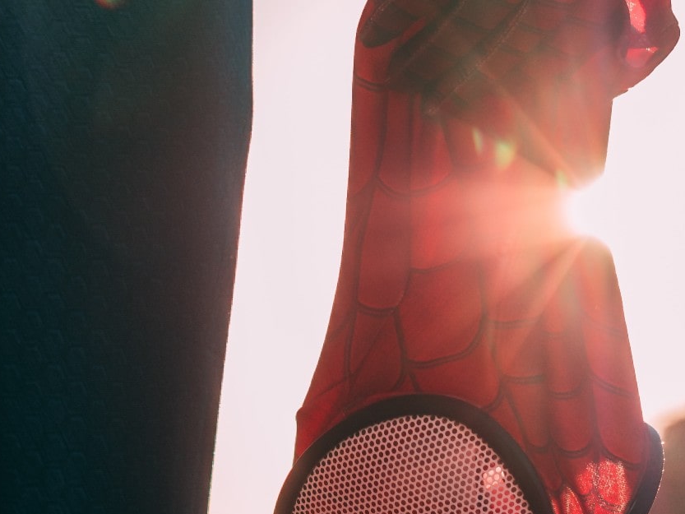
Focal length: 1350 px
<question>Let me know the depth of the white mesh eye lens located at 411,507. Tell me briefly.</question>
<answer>It's about 18.6in away.</answer>
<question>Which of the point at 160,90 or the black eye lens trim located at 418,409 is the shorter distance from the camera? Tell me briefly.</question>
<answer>The point at 160,90.</answer>
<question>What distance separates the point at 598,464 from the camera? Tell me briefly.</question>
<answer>Maybe 20.2in.</answer>
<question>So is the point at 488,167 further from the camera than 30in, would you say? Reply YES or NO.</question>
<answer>NO</answer>
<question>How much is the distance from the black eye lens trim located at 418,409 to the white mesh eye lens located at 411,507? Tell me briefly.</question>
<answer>Estimated: 1.4in.</answer>
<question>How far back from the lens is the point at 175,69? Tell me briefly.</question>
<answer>I'd say 15.7in.</answer>
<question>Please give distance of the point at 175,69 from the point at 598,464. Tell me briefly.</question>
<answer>Close to 9.0in.</answer>
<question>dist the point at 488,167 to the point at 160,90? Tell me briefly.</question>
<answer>It's about 6.3in.</answer>
